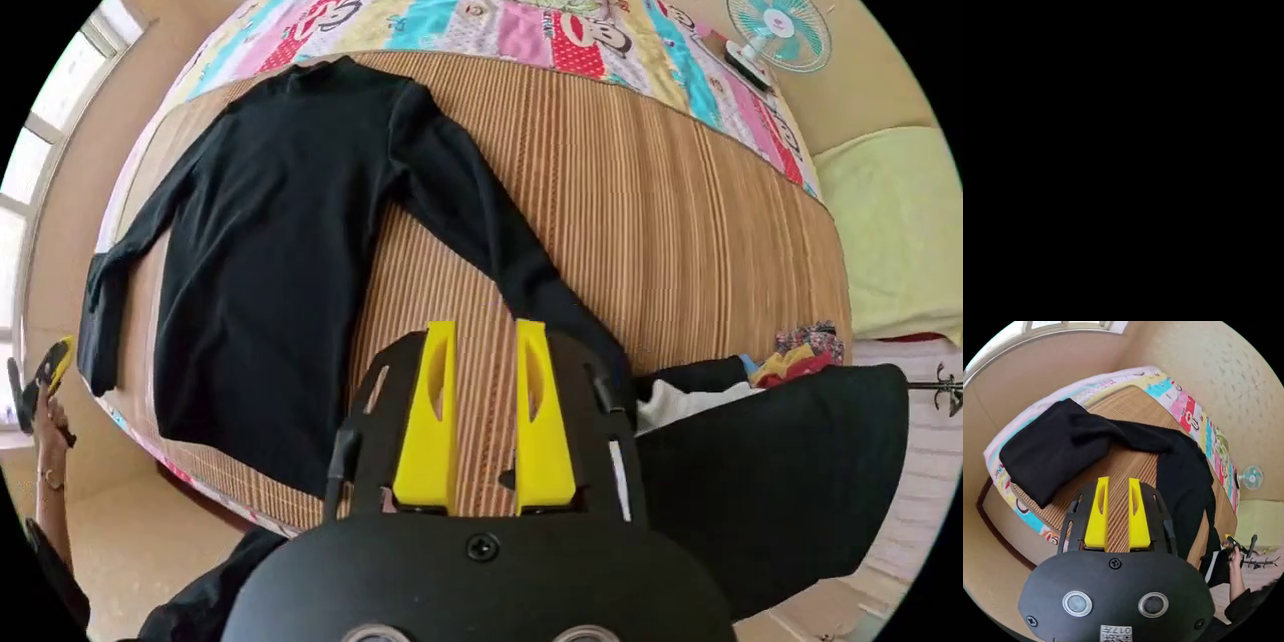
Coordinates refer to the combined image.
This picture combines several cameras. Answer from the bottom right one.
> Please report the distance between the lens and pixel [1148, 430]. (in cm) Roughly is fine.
44 cm.
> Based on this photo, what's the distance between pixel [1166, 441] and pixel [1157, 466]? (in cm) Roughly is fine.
14 cm.
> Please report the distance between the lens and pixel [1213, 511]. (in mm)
581 mm.
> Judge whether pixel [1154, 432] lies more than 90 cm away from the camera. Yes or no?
No.
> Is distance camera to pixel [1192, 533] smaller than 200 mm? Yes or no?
No.
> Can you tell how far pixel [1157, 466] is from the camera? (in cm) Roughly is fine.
45 cm.
